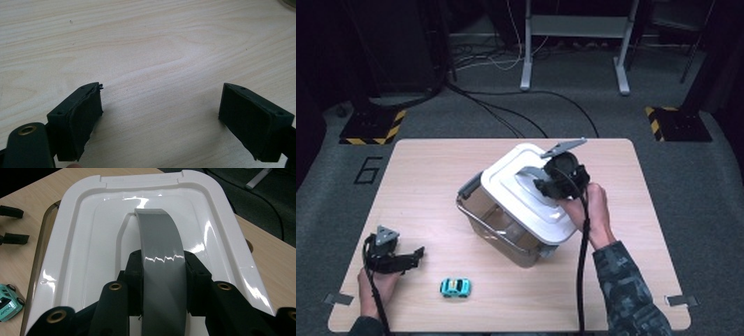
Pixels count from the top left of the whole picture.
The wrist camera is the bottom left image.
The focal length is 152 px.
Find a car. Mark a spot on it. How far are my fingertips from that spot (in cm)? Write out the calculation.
Where the fingertips would meet: at (159, 260), depth ≈ 11.2 cm
Car: at (9, 303), depth ≈ 25.7 cm
Forward = object depth − fingertip depth = 25.7 − 11.2 = 14.5 cm
Right of the fingertips ≈ -24.4 cm
Down from the fingertips ≈ 8.1 cm
Straight-line distance = √(forward² + right² + down²) = √(14.5² + (-24.4)² + 8.1²) = 29.5 cm
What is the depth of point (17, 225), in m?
0.36
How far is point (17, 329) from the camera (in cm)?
25.8
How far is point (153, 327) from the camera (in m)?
0.07
